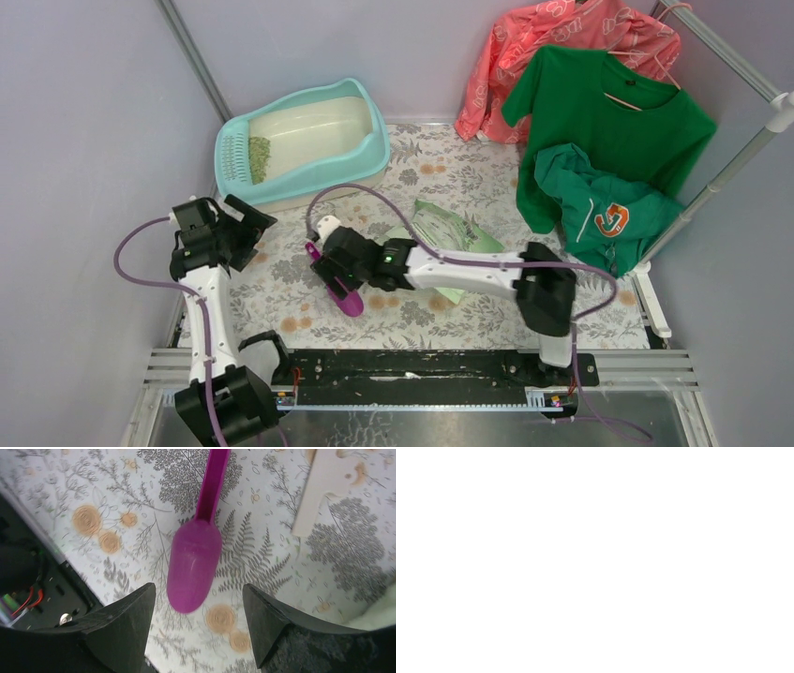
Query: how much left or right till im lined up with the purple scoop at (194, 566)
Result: Left by 6mm.
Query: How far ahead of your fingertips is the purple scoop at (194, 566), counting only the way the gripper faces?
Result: 57mm.
